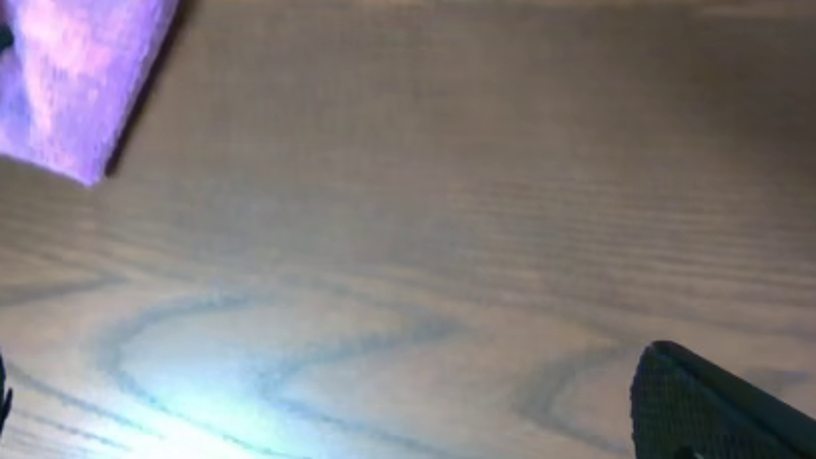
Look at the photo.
the cloth at (85,3) side relative to gripper (left/right)	Left
fingers to the cloth at (85,3) forward along the gripper's axis	33 cm
